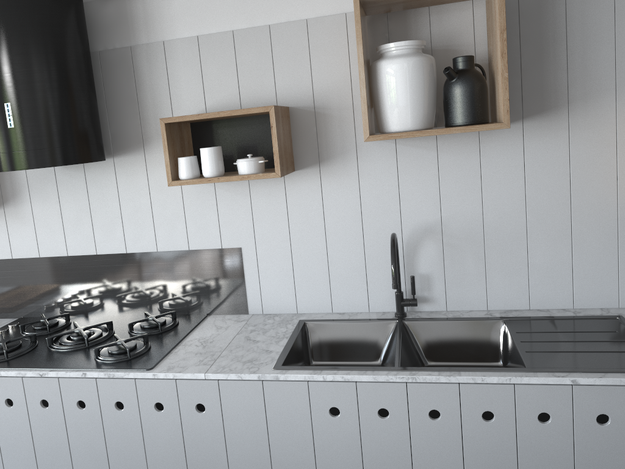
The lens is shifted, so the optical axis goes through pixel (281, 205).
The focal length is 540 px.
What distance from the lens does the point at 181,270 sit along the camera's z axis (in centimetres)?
239

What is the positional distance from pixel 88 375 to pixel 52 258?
0.82m

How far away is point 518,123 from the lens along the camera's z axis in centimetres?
198

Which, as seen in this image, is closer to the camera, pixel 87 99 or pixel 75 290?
pixel 87 99

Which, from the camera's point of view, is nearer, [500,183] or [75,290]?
[500,183]

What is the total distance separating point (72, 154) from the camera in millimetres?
2065

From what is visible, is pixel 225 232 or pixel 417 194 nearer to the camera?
pixel 417 194

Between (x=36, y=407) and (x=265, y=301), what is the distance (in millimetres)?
952

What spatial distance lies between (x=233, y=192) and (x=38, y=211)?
0.97 meters

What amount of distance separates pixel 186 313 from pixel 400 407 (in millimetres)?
1105

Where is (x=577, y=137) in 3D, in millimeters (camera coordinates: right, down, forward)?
(1065, -244, 1940)

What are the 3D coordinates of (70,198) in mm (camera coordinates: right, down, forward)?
(-964, -31, 2464)

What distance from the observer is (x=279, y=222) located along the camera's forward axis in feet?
7.38

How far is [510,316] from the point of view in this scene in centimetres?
202

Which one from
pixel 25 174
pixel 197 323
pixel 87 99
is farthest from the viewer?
pixel 25 174

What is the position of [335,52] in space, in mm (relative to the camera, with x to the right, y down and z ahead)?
(210, -594, 2091)

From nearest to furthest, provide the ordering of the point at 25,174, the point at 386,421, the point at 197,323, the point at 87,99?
the point at 386,421 → the point at 87,99 → the point at 197,323 → the point at 25,174

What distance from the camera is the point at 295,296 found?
2285 millimetres

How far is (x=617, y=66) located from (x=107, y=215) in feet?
6.88

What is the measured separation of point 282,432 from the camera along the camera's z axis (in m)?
1.76

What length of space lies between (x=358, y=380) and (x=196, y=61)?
1.40 meters

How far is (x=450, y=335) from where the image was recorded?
2.03m

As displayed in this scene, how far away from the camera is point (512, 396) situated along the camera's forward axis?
1570 millimetres
